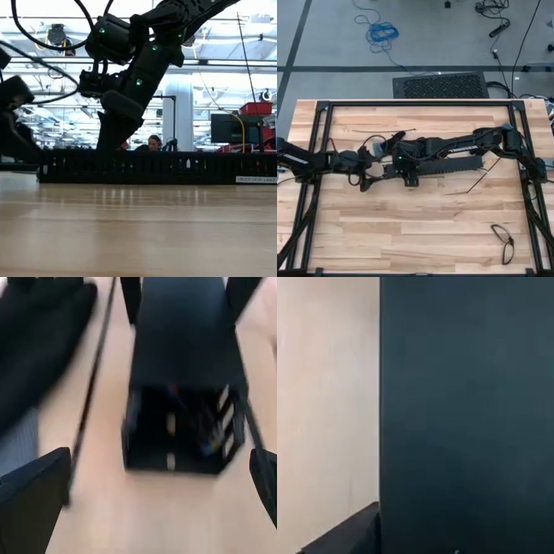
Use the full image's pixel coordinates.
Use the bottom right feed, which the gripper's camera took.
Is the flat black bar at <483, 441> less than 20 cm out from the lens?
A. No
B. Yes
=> B. Yes
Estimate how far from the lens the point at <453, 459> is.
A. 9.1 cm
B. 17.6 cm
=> A. 9.1 cm
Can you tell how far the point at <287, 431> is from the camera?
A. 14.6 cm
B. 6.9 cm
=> A. 14.6 cm
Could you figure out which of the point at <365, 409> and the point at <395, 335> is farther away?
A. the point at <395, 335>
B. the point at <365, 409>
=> B. the point at <365, 409>
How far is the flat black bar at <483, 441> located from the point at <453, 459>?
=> 0.8 cm
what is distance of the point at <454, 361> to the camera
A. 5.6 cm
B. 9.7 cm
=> B. 9.7 cm
